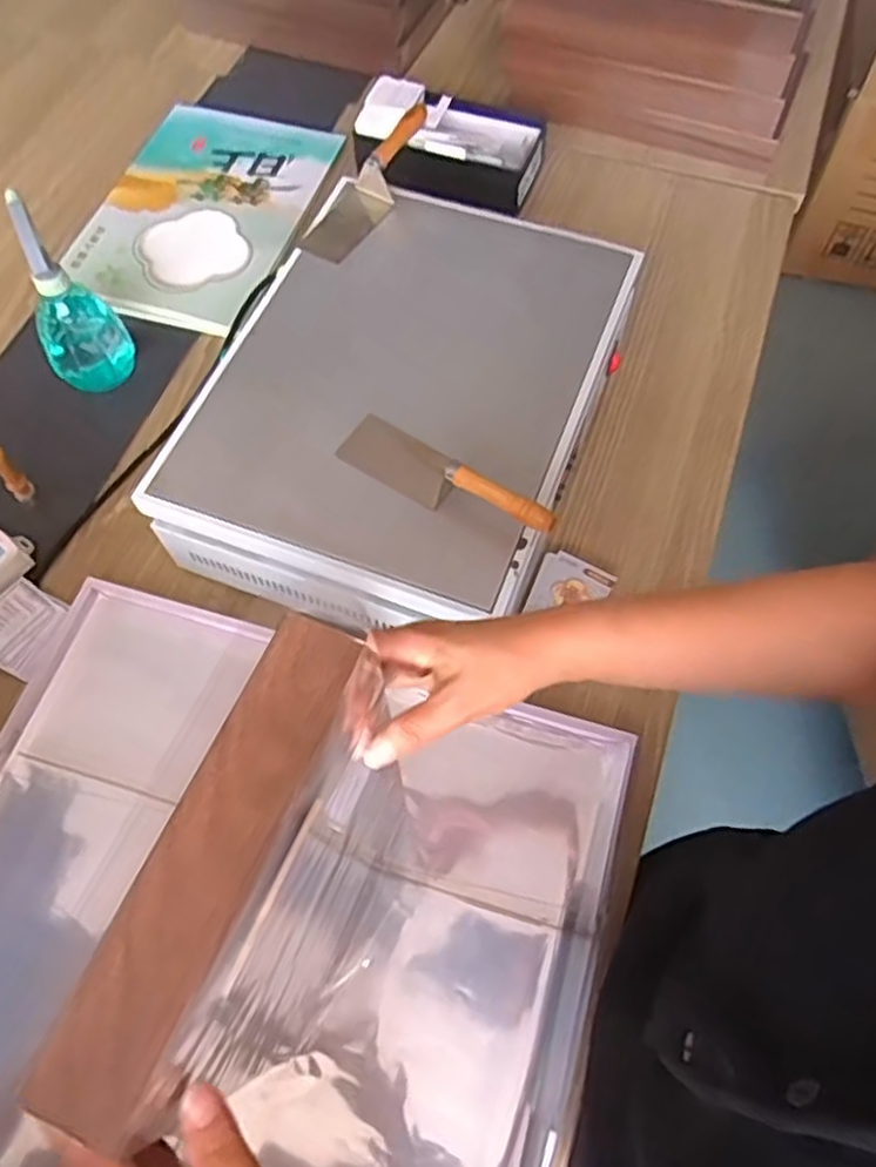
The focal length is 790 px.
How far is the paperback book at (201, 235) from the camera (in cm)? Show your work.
Edges: (280, 122), (136, 319)
Actual span across the view ≈ 30.0 cm
Apparent span = √((280 - 136)² + (319 - 122)²) = 244 px
Depth = focal length · actual span / apparent span = 790 · 30.0 / 244 = 97.1 cm
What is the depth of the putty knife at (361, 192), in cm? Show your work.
Edges: (426, 107), (300, 249)
Actual span across the view ≈ 19.2 cm
Apparent span = √((426 - 300)² + (249 - 107)²) = 190 px
Depth = focal length · actual span / apparent span = 790 · 19.2 / 190 = 79.8 cm
